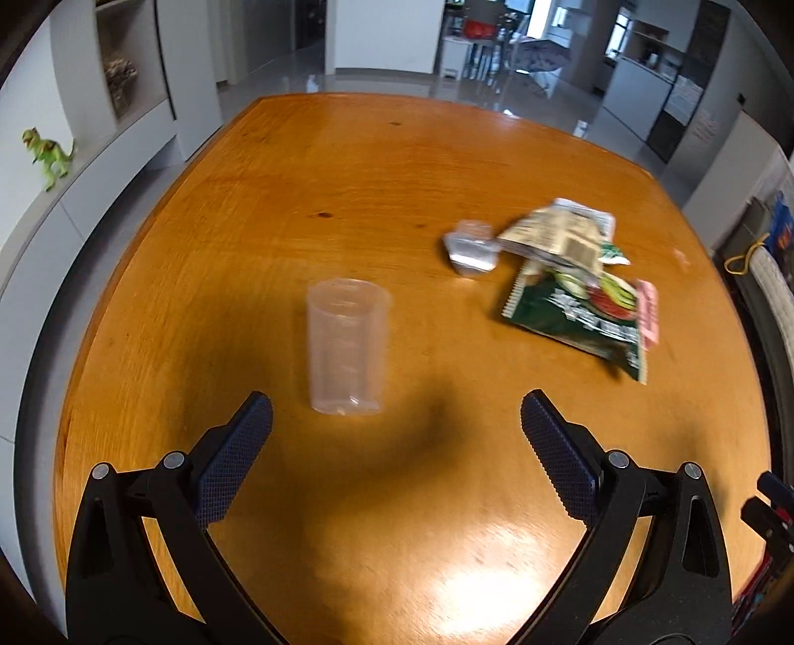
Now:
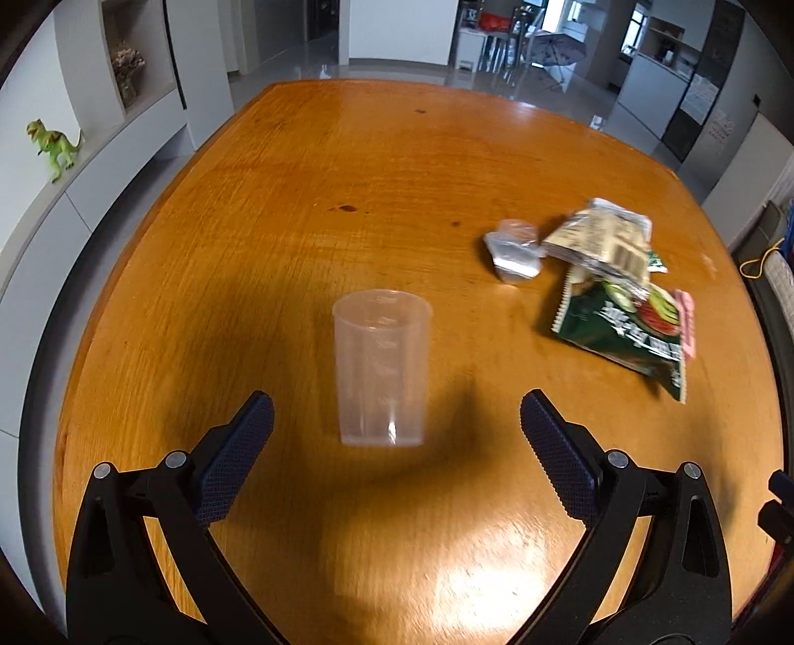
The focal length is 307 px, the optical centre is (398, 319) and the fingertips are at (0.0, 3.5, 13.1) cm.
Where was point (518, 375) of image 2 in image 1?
[474, 358]
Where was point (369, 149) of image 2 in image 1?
[346, 161]
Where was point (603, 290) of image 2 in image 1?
[554, 279]
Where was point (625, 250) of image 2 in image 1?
[577, 242]
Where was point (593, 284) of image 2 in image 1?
[546, 275]
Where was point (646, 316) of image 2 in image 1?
[599, 302]
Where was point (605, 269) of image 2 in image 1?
[556, 260]
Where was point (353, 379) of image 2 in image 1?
[322, 363]
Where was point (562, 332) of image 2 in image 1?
[514, 317]
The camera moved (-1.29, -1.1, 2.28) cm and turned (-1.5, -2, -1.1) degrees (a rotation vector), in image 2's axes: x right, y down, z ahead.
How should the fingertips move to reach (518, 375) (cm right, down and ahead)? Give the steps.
Match in image 1: (474, 358)
Lens distortion: too large to triangulate
Estimated depth ≈ 14.7 cm
Right of the camera ≈ 6.1 cm
Down from the camera ≈ 2.8 cm
Offset = (right, down, depth) − fingertips = (6.1, 2.8, 14.7) − (0.0, 3.5, 13.1) = (6.1, -0.7, 1.6) cm
Between the fingers? no
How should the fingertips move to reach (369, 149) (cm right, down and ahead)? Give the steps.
Match in image 1: (346, 161)
Lens distortion: too large to triangulate
Estimated depth ≈ 23.5 cm
Right of the camera ≈ -2.5 cm
Down from the camera ≈ -14.7 cm
Offset = (right, down, depth) − fingertips = (-2.5, -14.7, 23.5) − (0.0, 3.5, 13.1) = (-2.5, -18.2, 10.4) cm
Between the fingers? no
